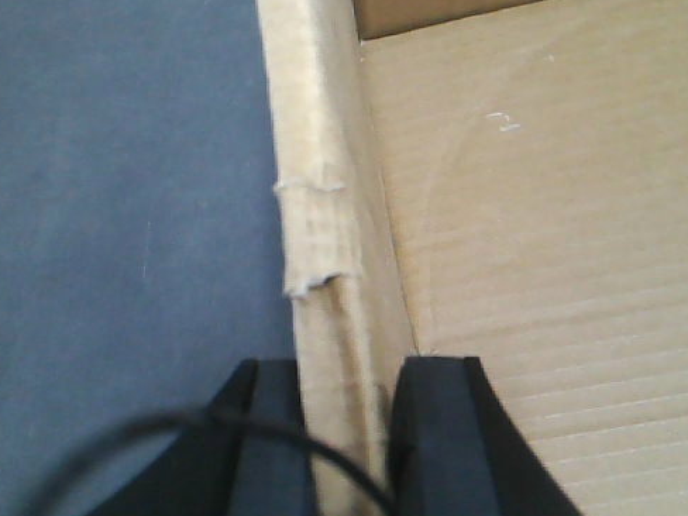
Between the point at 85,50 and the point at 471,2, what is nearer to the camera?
the point at 471,2

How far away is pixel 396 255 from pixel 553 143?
0.277 feet

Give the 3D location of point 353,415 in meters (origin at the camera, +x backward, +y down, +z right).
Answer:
(-0.099, 0.021, 0.001)

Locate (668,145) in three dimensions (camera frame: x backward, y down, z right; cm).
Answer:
(-30.2, -4.9, 14.0)

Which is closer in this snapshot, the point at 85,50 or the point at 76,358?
the point at 76,358

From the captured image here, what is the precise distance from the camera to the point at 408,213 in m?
0.312

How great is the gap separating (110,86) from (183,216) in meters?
0.167

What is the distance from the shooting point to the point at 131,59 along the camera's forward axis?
24.92 inches

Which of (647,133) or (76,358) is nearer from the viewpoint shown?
(647,133)

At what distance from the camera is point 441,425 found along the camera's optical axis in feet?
0.297

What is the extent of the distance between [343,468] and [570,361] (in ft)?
0.641

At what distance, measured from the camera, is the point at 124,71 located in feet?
2.051

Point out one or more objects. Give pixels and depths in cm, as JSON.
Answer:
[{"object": "belt", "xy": [110, 176], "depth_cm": 56.7}]

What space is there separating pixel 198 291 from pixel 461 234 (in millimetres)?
281

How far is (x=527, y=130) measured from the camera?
0.308 metres

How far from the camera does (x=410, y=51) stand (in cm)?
31.9

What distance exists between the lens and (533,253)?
0.267 metres

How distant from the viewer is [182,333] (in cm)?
50.4
